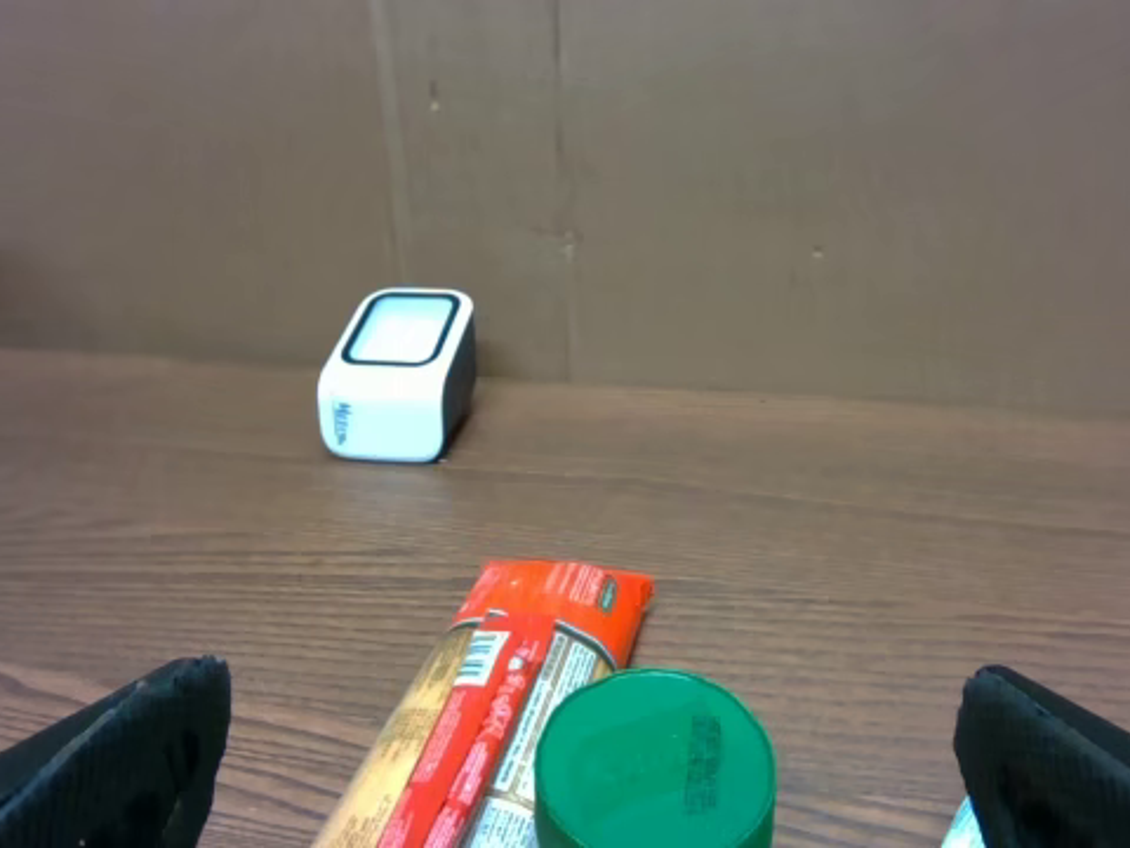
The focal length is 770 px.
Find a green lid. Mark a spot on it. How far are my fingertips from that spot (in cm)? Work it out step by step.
Where the fingertips would meet: pixel (594, 701), depth ~ 9.5 cm
Green lid: pixel (653, 757), depth ~ 20.2 cm
Ahead = object depth - fingertip depth = 20.2 - 9.5 = 10.7 cm
Right of the fingertips ~ 1.5 cm
Down from the fingertips ~ 5.4 cm
Distance = sqrt(ahead**2 + right**2 + down**2) = sqrt(10.7**2 + 1.5**2 + 5.4**2) = 12.1 cm
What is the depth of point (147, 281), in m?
0.715
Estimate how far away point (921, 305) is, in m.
0.560
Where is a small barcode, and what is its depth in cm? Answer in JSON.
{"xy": [486, 648], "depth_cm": 29.8}
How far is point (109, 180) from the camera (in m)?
0.678
